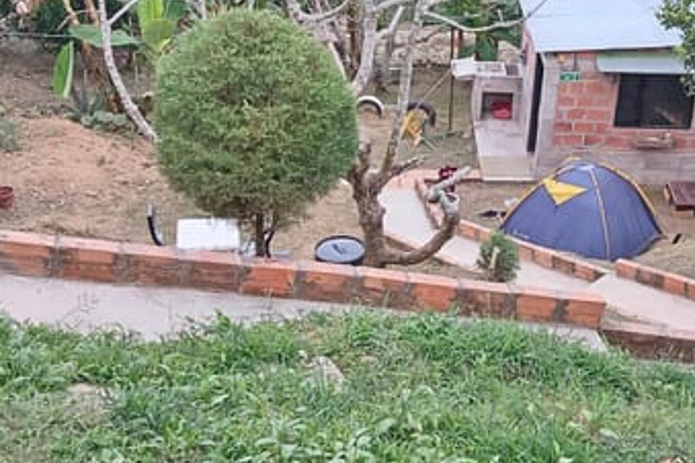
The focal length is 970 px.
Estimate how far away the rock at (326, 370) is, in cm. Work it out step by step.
Edges: (309, 362), (345, 381)
Real size ≈ 17.2 cm
Size in the image = sqrt((345 - 309)^2 + (381 - 362)^2) = 41 px
Depth = focal length * real size / size in the image = 970 * 17.2 / 41 = 406.9 cm
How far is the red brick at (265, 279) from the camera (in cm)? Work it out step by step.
Edges: (244, 279), (295, 279)
Real size ≈ 27.7 cm
Size in the image = 295 - 244 = 51 px
Depth = focal length * real size / size in the image = 970 * 27.7 / 51 = 526.8 cm
